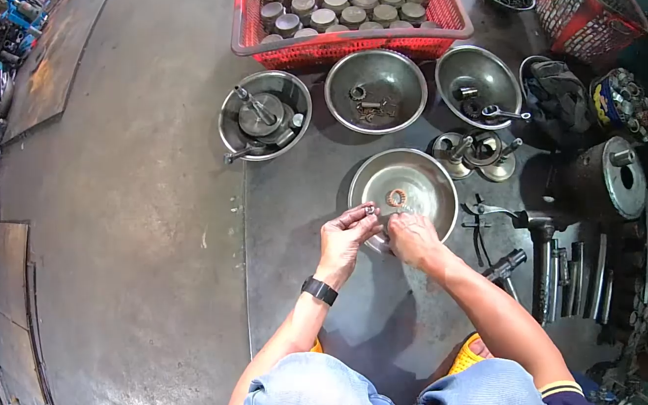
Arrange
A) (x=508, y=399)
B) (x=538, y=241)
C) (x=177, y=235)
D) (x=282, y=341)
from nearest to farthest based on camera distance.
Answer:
(x=508, y=399) < (x=282, y=341) < (x=538, y=241) < (x=177, y=235)

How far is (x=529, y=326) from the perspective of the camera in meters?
0.277

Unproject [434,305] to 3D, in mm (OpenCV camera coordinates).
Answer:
(220, 199, 543)

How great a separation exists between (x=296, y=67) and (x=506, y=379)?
68.3 centimetres

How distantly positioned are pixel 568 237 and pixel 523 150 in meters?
0.225

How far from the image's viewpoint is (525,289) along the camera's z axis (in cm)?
51.7

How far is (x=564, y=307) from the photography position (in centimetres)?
48.8

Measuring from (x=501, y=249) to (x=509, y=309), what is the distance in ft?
0.882

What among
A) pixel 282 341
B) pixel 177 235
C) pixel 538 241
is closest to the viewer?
pixel 282 341

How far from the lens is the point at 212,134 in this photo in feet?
2.140

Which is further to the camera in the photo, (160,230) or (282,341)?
(160,230)

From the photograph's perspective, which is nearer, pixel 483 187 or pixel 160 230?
pixel 483 187

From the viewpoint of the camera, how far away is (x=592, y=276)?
0.503m

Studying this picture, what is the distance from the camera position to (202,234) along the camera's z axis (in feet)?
2.054

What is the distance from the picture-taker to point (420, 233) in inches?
18.63

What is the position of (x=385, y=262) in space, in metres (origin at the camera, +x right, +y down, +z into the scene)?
(0.119, 0.114, 0.563)

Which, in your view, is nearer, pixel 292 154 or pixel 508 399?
pixel 508 399

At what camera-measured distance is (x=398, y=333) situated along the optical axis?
1.797 feet

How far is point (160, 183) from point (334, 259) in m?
0.485

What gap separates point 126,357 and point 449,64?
3.517 ft

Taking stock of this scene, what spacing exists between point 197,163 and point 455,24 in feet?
2.136

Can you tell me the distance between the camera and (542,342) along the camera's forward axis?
0.830ft

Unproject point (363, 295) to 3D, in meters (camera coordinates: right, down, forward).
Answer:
(0.077, 0.178, 0.561)
